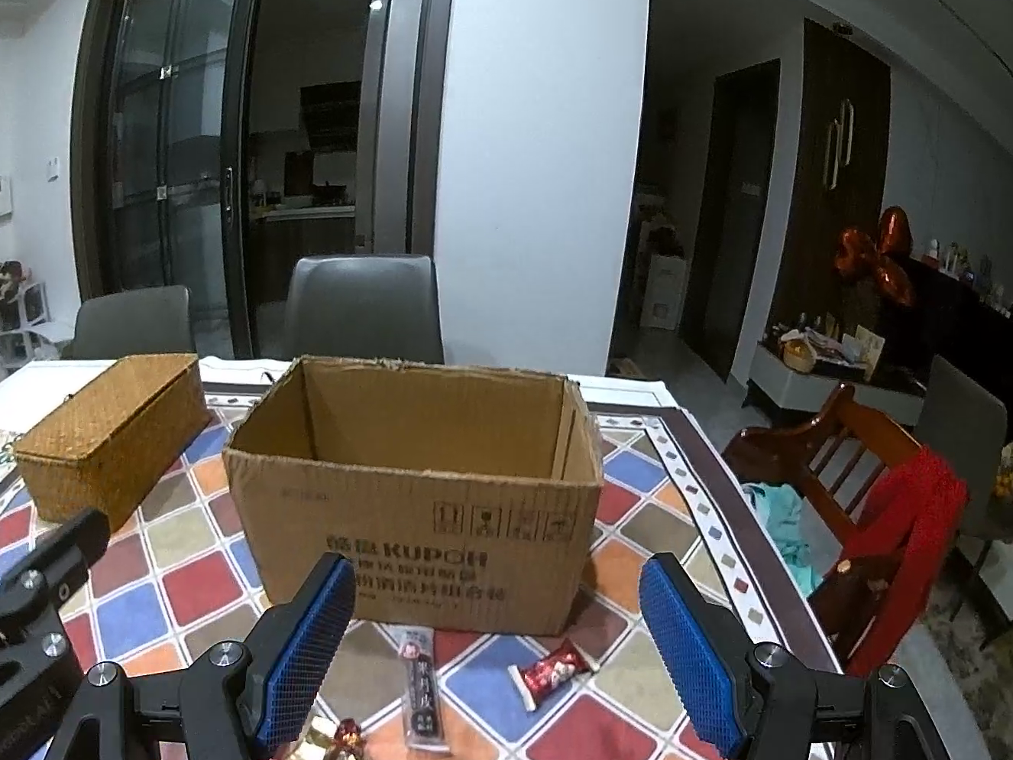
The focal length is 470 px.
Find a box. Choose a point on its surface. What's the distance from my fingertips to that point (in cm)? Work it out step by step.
Where the fingertips would meet: at (501, 559), depth ≈ 12.9 cm
Box: at (415, 515), depth ≈ 26.5 cm
Ahead = object depth - fingertip depth = 26.5 - 12.9 = 13.6 cm
Right of the fingertips ≈ -4.8 cm
Down from the fingertips ≈ 1.3 cm
Straight-line distance = √(ahead² + right² + down²) = √(13.6² + (-4.8)² + 1.3²) = 14.5 cm
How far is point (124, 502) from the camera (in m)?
0.38
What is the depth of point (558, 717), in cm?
27.4
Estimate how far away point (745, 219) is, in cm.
248.9
